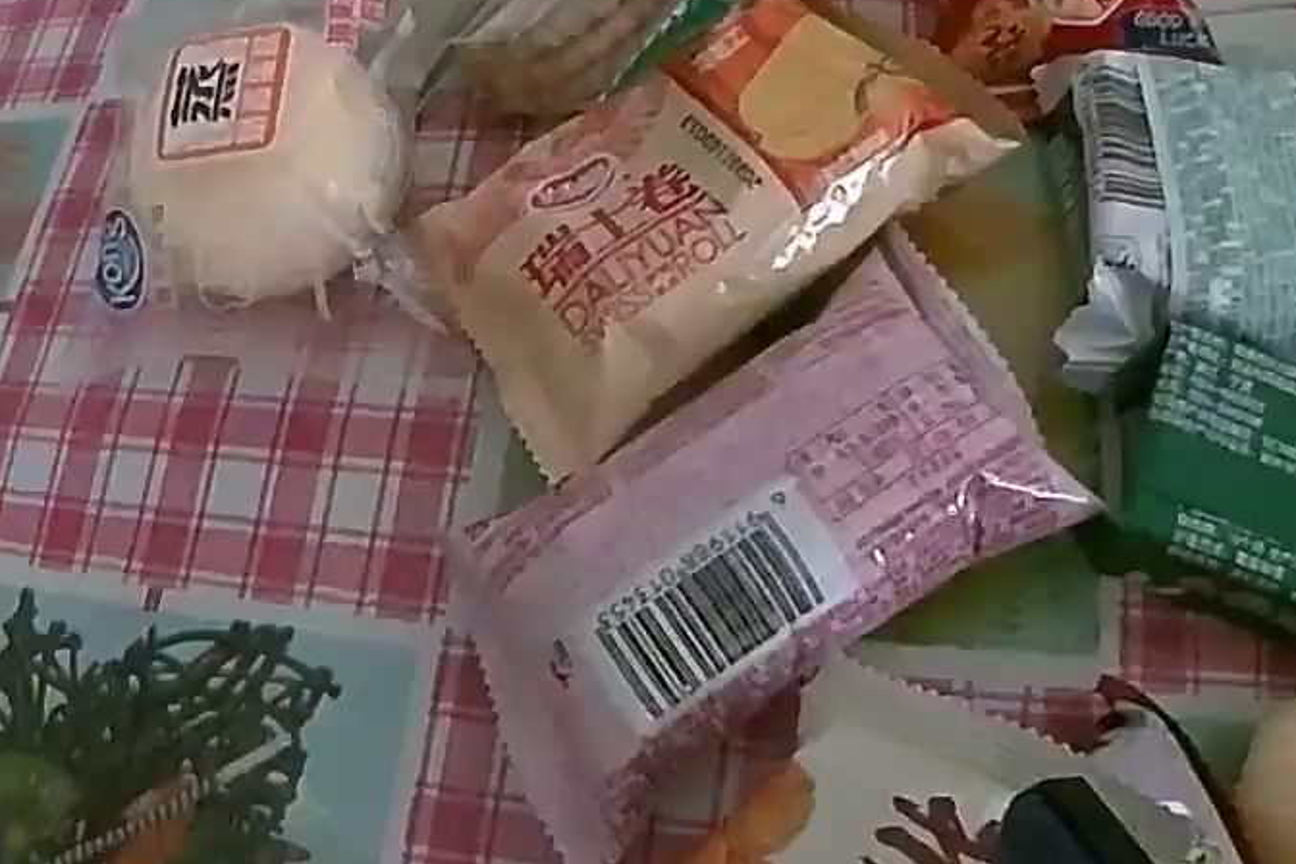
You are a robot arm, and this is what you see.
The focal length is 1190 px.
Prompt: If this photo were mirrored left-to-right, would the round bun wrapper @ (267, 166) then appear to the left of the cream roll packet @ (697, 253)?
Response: No

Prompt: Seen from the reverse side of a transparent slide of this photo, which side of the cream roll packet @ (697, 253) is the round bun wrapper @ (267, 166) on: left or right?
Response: Right

